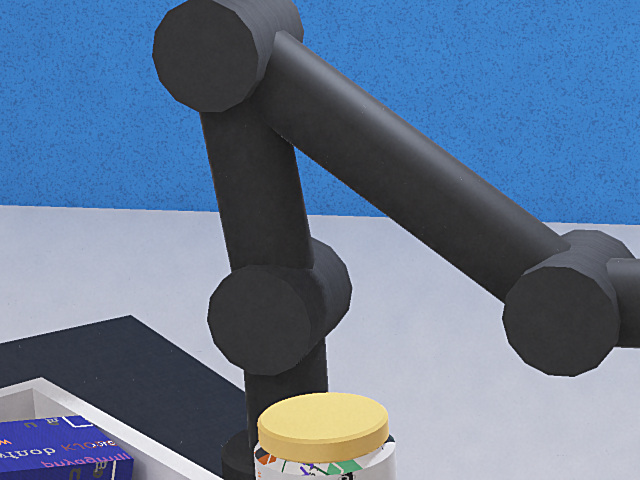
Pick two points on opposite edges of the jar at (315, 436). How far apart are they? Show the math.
Real size ≈ 7.7 cm
Edge pixels: (258, 436), (391, 436)
Apparent size = 391 − 258 = 133 px
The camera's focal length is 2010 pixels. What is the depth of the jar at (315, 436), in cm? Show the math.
Distance from the camera = focal length × real size / apparent size = 2010 × 7.7 / 133 = 116.4 cm
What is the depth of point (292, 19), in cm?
135.2
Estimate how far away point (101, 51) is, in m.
4.614
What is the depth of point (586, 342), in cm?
128.4
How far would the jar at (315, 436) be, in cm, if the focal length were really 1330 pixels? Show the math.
Distance from the camera = focal length × real size / apparent size = 1330 × 7.7 / 133 = 77.0 cm
